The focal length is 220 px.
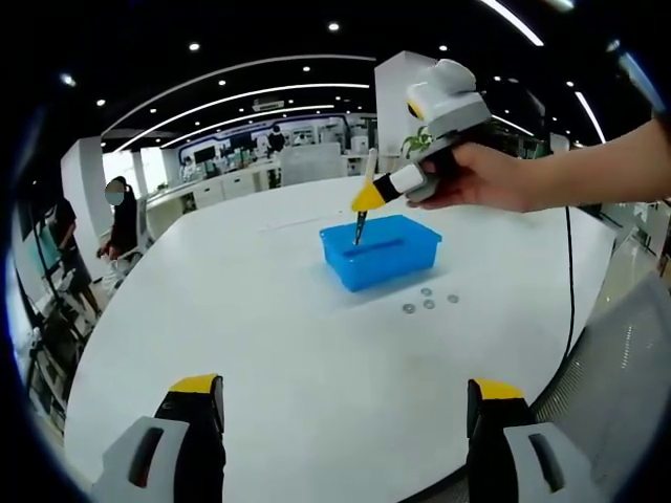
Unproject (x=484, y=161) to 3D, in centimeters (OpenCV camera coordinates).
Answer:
(12.0, -9.6, 14.8)

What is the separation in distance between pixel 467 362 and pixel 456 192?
182 mm

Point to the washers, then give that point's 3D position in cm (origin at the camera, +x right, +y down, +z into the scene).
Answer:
(426, 304), at (10.6, 4.3, 27.9)

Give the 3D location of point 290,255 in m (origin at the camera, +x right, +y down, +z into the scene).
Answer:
(-0.106, -0.032, 0.412)

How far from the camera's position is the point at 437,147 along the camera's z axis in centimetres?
16.3

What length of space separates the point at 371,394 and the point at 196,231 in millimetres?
726

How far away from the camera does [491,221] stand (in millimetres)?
524

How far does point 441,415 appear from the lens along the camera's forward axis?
0.154 meters

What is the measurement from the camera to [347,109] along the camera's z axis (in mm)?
4219

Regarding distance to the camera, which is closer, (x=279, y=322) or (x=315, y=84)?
(x=279, y=322)

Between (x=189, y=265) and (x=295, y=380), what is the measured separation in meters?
0.396

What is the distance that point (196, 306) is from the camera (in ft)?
0.978

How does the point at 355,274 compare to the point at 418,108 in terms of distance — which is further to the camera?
the point at 355,274

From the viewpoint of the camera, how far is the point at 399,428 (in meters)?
0.151

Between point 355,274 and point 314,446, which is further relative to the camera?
point 355,274

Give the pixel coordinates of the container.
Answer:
(379, 254)

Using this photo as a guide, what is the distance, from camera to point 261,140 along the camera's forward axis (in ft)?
13.618

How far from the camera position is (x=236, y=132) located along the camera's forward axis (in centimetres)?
399.9

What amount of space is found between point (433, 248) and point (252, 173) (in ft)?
8.098
